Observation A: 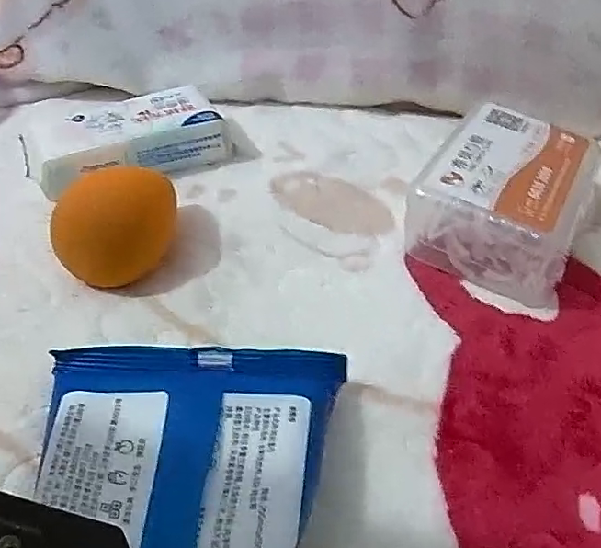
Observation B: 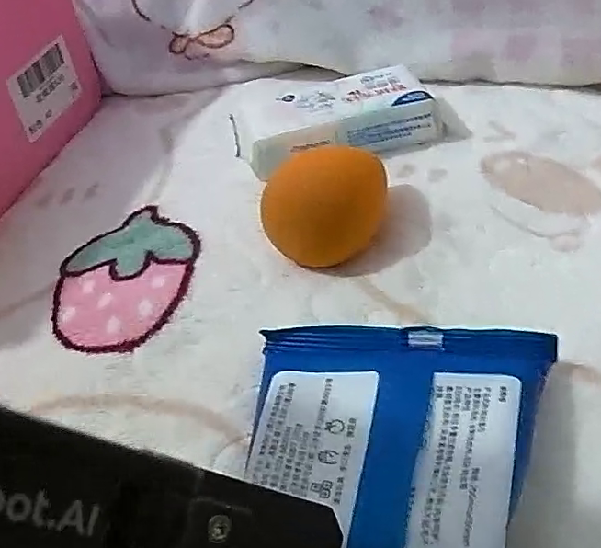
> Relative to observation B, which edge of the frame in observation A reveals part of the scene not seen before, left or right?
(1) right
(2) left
(1) right
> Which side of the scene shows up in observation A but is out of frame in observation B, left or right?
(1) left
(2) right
(2) right
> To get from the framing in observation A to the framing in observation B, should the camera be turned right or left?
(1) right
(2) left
(2) left
